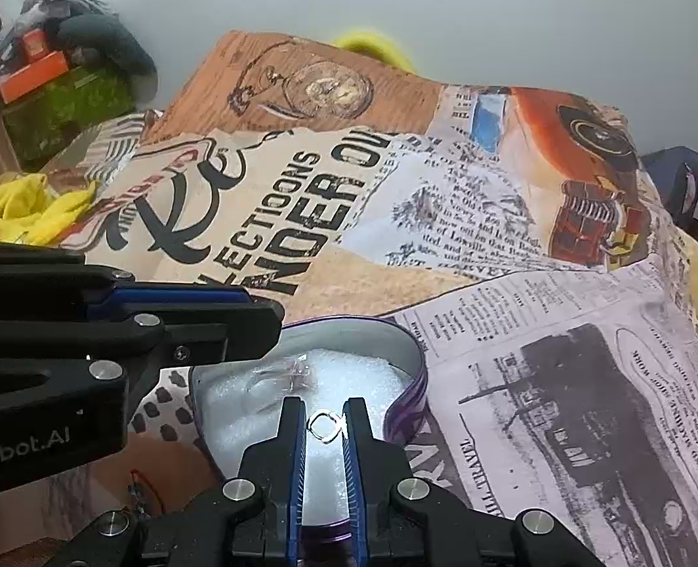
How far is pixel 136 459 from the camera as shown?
15.7 cm

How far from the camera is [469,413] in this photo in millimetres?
175

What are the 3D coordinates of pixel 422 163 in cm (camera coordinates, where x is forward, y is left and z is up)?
(33.2, -6.4, 10.3)

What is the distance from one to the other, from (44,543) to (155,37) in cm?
178.5

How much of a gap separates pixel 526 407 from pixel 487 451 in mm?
33

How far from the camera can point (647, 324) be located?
0.208 metres

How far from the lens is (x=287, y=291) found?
0.795ft

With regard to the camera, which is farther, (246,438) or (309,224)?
(309,224)

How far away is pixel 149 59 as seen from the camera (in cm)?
137.7

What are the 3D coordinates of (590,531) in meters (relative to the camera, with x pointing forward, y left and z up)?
(0.119, -0.100, -0.096)

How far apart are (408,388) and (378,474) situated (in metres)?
0.069

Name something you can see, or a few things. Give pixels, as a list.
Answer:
- small silver ring (325, 424)

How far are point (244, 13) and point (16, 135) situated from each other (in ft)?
3.529

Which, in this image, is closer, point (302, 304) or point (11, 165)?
point (302, 304)

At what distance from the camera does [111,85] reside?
1343 mm

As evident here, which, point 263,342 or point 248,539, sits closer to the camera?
point 248,539

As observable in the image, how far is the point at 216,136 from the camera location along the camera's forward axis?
1.599 feet

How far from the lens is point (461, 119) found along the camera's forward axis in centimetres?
60.0
